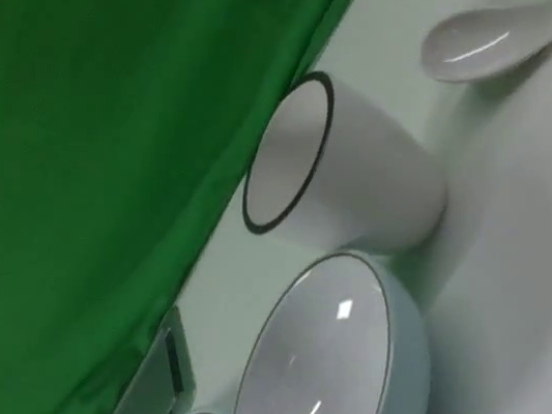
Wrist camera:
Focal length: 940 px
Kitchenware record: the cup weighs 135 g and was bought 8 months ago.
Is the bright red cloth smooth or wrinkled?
The cloth is green, not red, and it has some soft folds.
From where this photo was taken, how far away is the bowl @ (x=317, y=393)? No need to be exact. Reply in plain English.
The camera sees the bowl @ (x=317, y=393) at a depth of 0.45m.
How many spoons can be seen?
One spoon
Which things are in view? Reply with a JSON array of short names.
["green cloth", "white cup with a dark rim", "bowl", "white spoon", "grey-green object with a dark slot", "pale table surface"]
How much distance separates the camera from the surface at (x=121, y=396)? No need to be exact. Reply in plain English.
From the viewpoint of this photo, the surface at (x=121, y=396) is 0.75m away.
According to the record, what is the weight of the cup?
The cup weighs 135 g.
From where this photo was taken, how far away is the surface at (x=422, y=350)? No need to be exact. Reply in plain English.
The distance from the camera to the surface at (x=422, y=350) is 0.36m.
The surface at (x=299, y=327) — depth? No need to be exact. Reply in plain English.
The surface at (x=299, y=327) has a depth from the camera of 0.44m.
